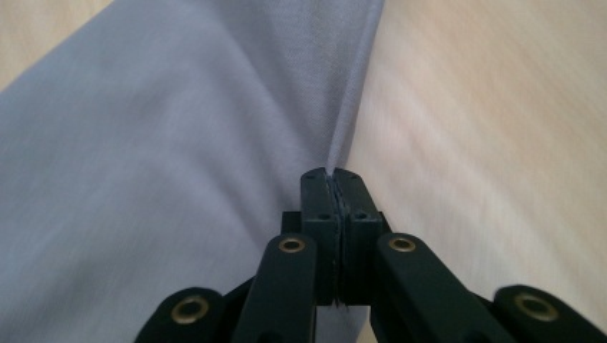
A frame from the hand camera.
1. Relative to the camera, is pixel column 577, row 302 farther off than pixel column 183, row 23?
Nope.
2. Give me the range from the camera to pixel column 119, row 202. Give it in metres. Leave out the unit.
0.11
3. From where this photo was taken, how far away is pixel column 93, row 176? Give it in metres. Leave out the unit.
0.11
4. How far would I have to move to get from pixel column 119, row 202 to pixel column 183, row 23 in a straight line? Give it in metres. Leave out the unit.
0.08
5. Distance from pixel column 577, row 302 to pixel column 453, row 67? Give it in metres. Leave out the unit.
0.10
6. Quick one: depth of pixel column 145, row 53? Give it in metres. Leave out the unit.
0.13
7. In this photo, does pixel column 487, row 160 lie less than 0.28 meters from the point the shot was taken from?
Yep.
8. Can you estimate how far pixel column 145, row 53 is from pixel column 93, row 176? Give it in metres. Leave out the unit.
0.05
